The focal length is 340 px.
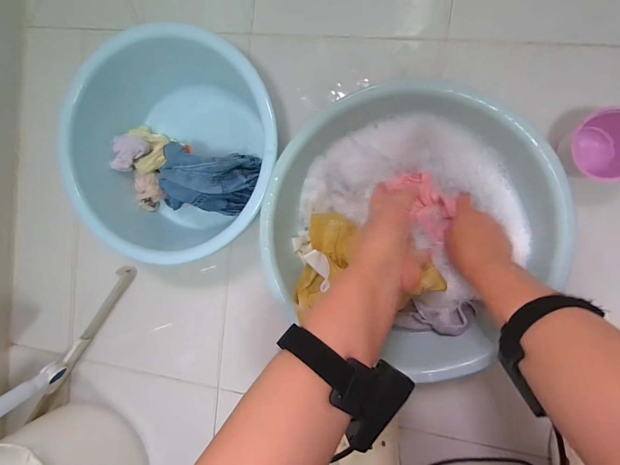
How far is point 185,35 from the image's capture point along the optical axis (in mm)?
440

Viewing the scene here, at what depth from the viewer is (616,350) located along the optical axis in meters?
0.233

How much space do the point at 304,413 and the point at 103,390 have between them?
572mm

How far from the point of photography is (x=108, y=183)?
52.0 centimetres

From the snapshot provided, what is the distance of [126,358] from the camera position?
62.9cm

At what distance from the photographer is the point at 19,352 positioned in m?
0.665

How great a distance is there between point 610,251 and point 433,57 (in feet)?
1.253

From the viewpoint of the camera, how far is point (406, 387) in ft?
0.959

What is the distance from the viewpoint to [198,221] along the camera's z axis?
58.0 cm

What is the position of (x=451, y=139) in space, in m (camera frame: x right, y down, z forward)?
(0.183, -0.120, 0.436)

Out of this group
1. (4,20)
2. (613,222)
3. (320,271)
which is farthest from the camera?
(4,20)

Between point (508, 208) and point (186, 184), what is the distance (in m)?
0.424

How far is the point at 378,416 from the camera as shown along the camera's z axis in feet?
0.934

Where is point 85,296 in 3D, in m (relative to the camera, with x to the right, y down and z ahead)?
(-0.424, 0.120, 0.637)

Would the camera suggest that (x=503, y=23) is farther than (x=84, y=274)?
No

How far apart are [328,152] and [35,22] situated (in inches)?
23.61

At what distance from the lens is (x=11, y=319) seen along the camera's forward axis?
2.130 feet

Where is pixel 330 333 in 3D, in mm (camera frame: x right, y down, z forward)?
(15, 77, 256)

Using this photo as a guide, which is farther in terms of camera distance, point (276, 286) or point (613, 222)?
point (613, 222)

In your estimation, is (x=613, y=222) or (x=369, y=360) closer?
(x=369, y=360)

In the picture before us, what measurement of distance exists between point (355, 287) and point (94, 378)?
0.602 m

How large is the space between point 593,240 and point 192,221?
62.1 cm

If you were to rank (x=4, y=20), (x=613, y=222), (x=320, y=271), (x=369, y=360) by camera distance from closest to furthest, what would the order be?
1. (x=369, y=360)
2. (x=320, y=271)
3. (x=613, y=222)
4. (x=4, y=20)
